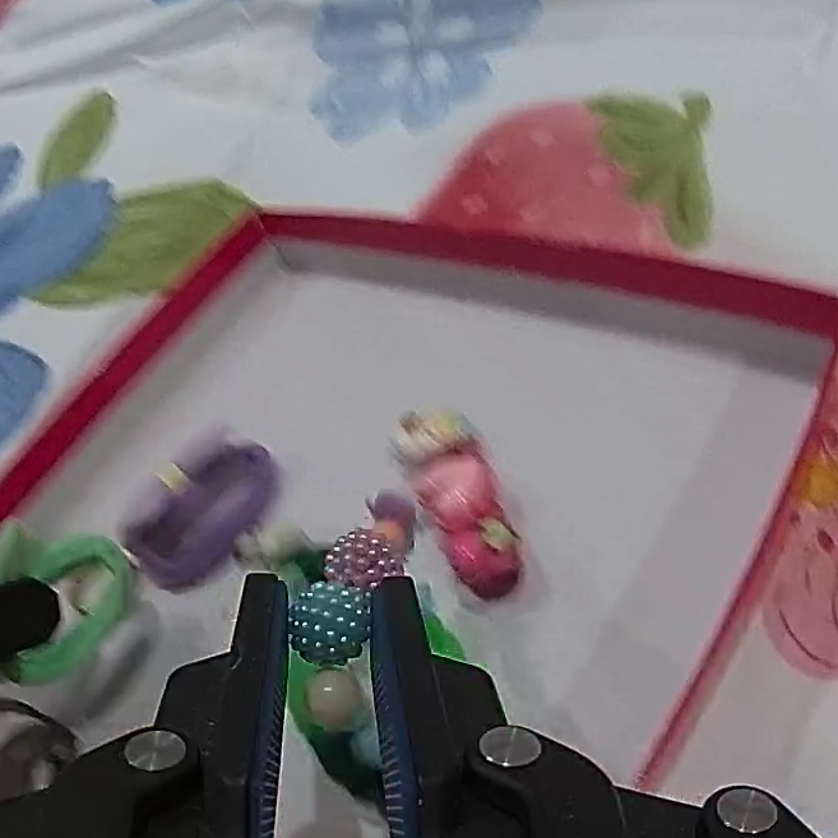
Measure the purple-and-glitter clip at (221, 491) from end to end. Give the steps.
Real size ≈ 5.1 cm
Edge pixels: (140, 567), (267, 449)
Apparent size = √((267 − 140)² + (567 − 449)²) = 173 px
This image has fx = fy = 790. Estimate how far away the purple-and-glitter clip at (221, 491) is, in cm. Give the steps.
Depth = focal length × real size / apparent size = 790 × 5.1 / 173 = 23.3 cm
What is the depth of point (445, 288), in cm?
24.8
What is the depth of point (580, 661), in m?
0.155
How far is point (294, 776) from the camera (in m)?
0.164
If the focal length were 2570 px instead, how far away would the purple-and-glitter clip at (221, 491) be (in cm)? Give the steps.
Depth = focal length × real size / apparent size = 2570 × 5.1 / 173 = 75.8 cm
